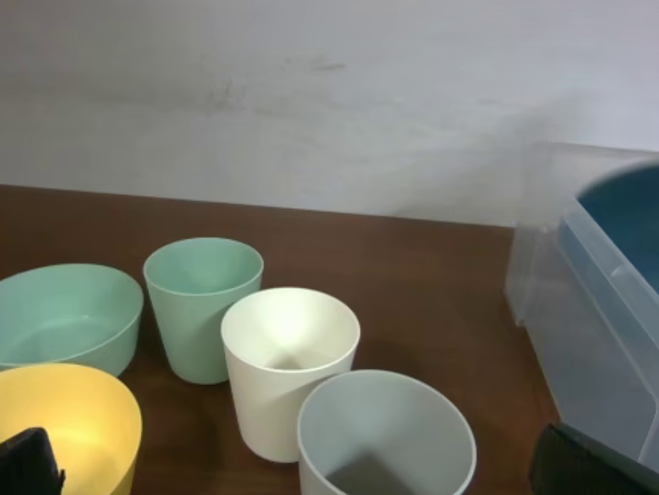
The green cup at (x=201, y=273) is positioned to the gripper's left.
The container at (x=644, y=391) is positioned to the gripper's right.
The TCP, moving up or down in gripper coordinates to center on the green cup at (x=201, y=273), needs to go 3.5 in down.
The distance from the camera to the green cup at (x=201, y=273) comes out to 14.6 in.
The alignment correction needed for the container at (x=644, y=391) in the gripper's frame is 6.0 in right and 2.7 in down.
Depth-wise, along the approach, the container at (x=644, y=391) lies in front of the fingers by 4.0 in.
